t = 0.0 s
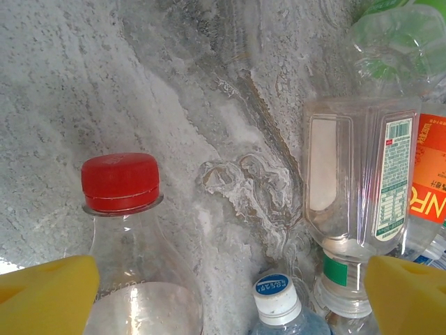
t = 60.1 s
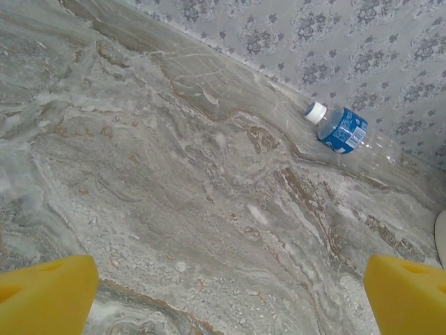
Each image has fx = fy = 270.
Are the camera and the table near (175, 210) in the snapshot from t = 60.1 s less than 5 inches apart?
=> No
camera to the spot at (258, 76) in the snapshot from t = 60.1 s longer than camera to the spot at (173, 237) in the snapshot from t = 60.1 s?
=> Yes
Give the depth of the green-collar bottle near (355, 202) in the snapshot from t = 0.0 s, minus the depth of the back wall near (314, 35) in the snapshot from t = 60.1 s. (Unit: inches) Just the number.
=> -11
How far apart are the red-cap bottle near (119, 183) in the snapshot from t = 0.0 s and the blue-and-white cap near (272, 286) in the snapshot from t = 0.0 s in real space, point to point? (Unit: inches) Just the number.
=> 5
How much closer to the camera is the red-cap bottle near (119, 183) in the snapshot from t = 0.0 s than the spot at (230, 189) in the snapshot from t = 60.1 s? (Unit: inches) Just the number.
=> 9
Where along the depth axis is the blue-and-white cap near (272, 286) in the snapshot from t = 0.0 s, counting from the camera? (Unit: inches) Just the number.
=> 8
